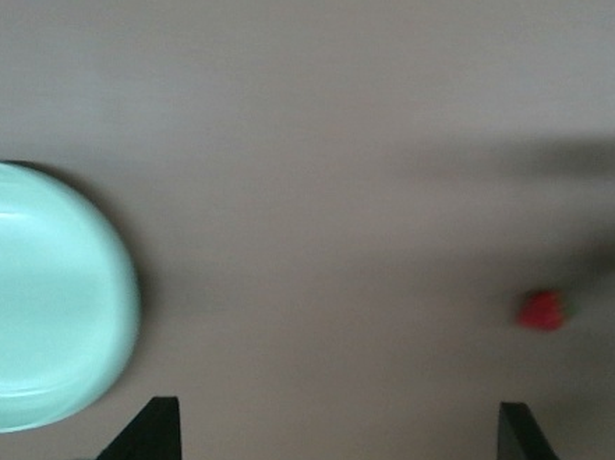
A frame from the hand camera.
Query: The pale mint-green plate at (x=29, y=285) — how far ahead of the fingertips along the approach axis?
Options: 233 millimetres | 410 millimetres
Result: 233 millimetres
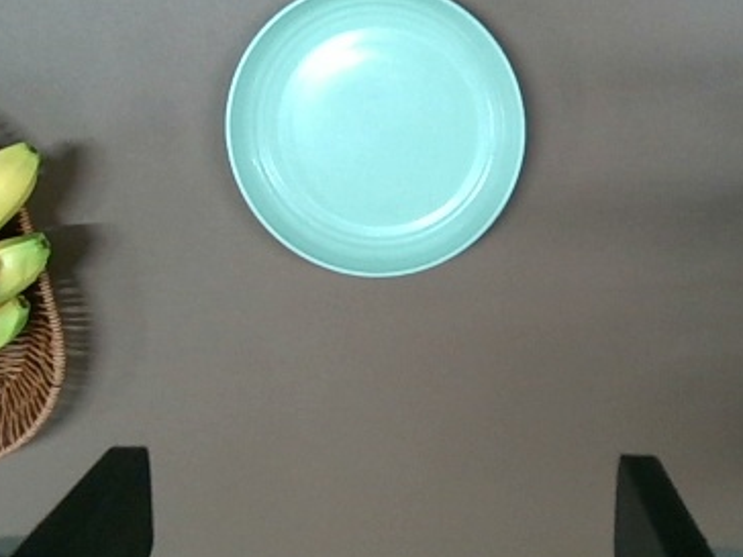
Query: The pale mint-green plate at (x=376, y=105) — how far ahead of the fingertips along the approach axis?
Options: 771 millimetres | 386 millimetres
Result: 386 millimetres
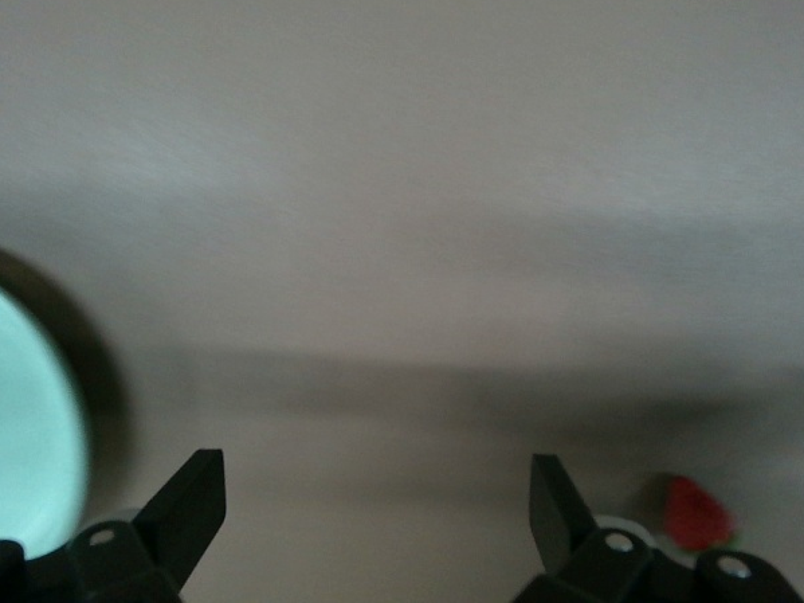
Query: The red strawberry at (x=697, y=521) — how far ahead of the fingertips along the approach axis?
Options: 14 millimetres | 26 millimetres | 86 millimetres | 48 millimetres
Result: 86 millimetres
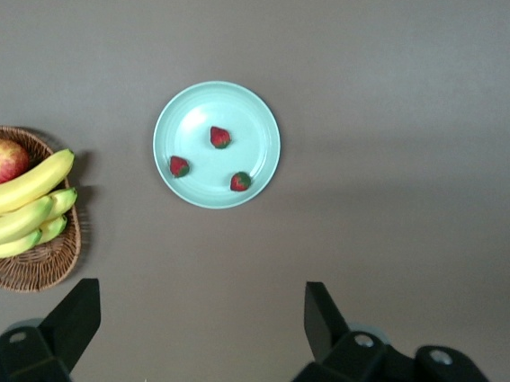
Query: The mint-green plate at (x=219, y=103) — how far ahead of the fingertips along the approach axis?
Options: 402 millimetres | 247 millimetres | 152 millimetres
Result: 402 millimetres
